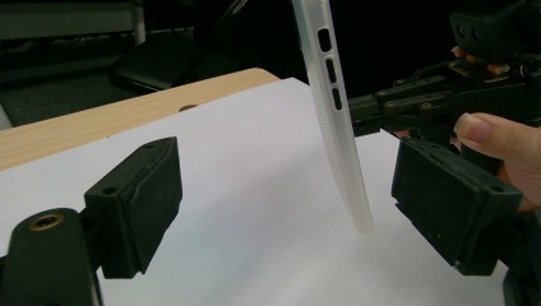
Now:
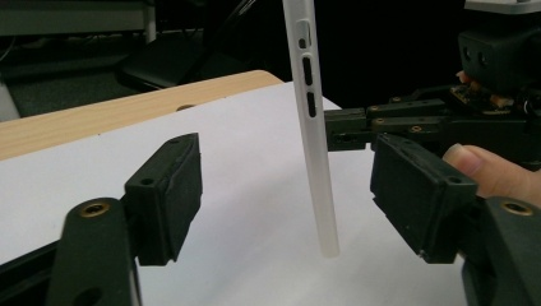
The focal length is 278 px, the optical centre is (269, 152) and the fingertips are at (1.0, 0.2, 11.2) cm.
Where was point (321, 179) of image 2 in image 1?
[353, 170]
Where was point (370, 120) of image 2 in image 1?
[381, 104]
